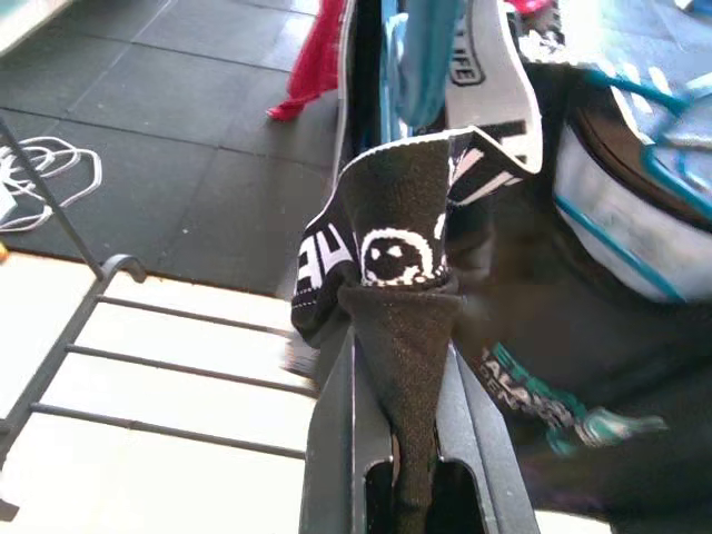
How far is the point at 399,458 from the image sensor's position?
0.07 metres

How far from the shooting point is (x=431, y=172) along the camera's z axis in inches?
2.85

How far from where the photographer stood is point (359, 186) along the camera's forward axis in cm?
7.5

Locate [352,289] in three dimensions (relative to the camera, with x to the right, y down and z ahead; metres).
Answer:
(-0.001, 0.005, 0.079)

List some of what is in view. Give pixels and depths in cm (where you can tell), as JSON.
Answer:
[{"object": "black fabric", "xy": [395, 266], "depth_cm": 7.5}, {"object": "blue hanger", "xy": [417, 56]}]

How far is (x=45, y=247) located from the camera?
93.4 centimetres

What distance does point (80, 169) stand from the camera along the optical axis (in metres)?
1.05

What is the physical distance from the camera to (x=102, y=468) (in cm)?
71.7

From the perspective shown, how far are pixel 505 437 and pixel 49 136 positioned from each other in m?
1.34

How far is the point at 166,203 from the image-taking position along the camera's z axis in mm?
1023

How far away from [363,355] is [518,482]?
0.103 feet

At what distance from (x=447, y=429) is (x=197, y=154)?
1.18 m

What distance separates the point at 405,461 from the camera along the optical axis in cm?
6.9

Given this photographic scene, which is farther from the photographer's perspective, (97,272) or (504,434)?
(97,272)

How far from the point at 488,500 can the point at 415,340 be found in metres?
0.03

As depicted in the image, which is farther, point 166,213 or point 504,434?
point 166,213

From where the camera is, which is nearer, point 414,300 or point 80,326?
point 414,300

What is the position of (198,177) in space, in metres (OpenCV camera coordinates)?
(-0.381, -0.203, 1.083)
